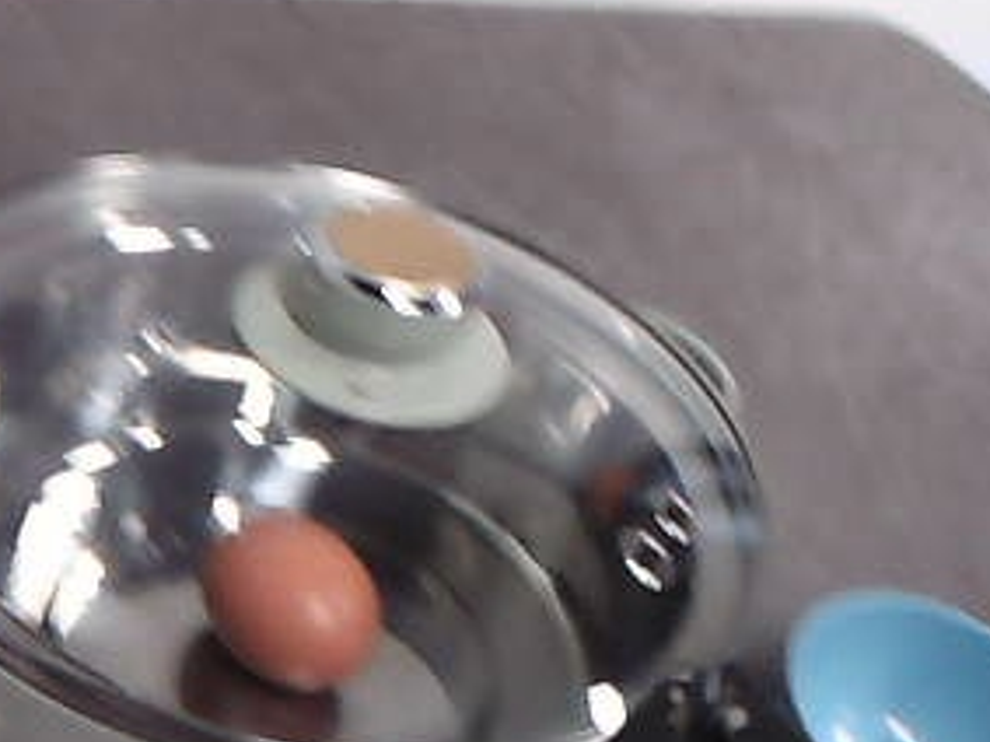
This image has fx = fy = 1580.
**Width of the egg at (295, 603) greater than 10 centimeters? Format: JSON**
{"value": false}

